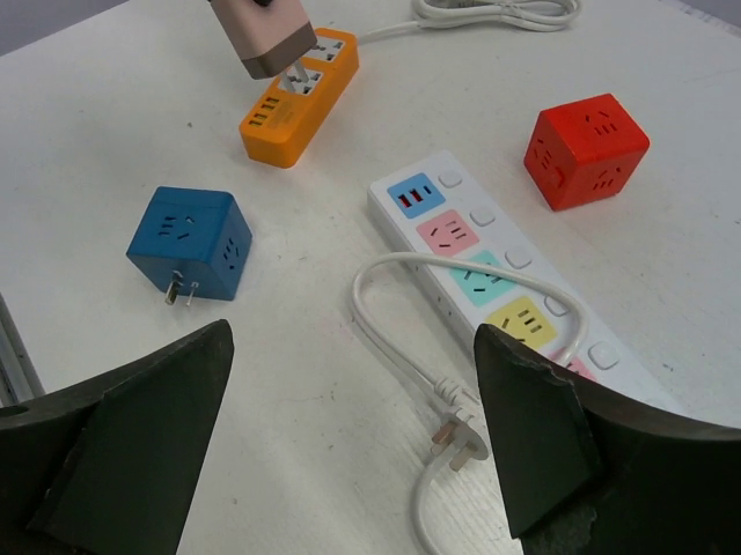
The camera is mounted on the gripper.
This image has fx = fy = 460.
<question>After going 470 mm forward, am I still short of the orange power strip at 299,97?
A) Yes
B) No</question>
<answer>B</answer>
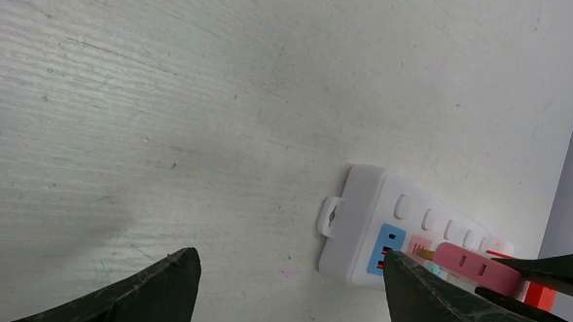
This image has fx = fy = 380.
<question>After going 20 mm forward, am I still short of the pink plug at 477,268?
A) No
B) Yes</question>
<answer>B</answer>
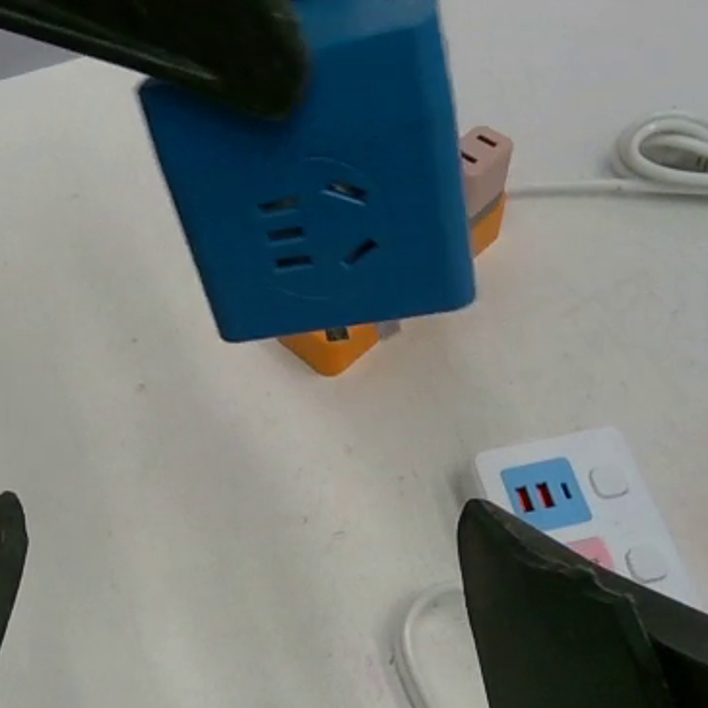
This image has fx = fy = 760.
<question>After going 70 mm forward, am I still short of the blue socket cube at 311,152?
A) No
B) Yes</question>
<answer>A</answer>
